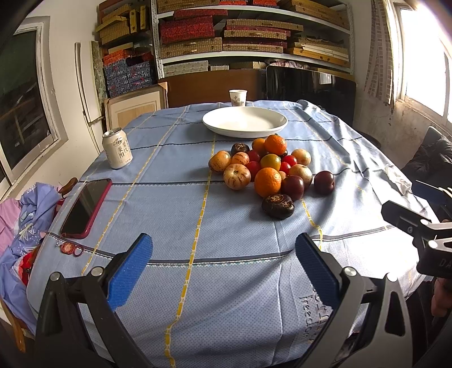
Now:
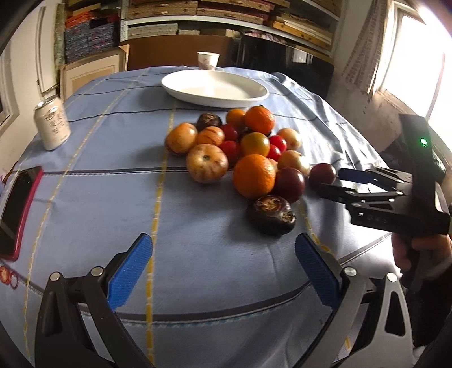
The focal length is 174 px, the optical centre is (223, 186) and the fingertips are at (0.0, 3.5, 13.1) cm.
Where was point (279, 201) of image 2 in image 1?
[282, 196]
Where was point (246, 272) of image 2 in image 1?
[257, 238]
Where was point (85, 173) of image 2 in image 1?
[150, 184]
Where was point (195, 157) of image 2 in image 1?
[228, 172]
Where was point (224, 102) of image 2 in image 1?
[252, 134]
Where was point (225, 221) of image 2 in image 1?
[247, 210]
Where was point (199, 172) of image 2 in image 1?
[231, 181]
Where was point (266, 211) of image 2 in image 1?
[272, 202]
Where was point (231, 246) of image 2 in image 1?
[249, 223]
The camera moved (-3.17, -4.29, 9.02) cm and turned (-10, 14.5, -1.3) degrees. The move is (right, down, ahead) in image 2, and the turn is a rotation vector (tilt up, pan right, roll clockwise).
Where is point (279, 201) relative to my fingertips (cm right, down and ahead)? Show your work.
In image 1: (282, 196)
Lens distortion: small
With the camera's turn undone = (282, 196) rotated by (10, -14.5, 1.3) degrees = (236, 166)
Parallax in x = 236 - 279 = -43 px
Pixels from centre = 236 - 223 = 13 px
Depth = (focal length * move right - pixels from centre * move ahead) / parallax = (174 * (-3.17) - 13 * 9.02) / (-43) = (-551.58 - 117.26) / (-43) = -668.84 / (-43) = 15.6 cm
Right of the camera: about 5.2 cm
Down from the camera: about 1.4 cm
Offset = (right, down, depth) - fingertips = (5.2, 1.4, 15.6) - (0.0, 3.5, 13.1) = (5.2, -2.1, 2.5) cm
Is that point where the fingertips would close? no
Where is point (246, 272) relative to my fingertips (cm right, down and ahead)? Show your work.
In image 1: (257, 238)
Lens distortion: too large to triangulate
Depth: about 12.9 cm
Right of the camera: about 1.9 cm
Down from the camera: about 7.0 cm
Offset = (right, down, depth) - fingertips = (1.9, 7.0, 12.9) - (0.0, 3.5, 13.1) = (1.9, 3.5, -0.2) cm
Is that point where the fingertips would close? no
